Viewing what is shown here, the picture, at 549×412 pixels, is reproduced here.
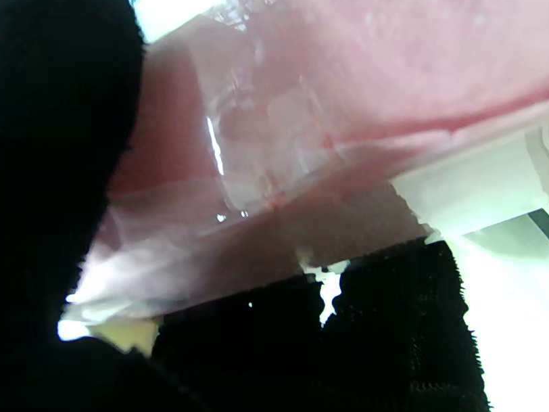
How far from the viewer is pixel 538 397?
0.445 meters

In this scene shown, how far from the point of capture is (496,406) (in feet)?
1.501

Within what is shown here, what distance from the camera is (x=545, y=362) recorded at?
1.500 ft

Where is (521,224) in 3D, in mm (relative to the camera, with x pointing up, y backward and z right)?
(-26, -530, 337)

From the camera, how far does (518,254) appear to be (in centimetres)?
51.8

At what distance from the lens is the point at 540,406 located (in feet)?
1.445

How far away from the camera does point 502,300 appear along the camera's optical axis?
0.503 metres

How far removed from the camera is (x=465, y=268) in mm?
538

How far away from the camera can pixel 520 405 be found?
0.448 metres

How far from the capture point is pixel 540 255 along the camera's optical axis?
1.664ft
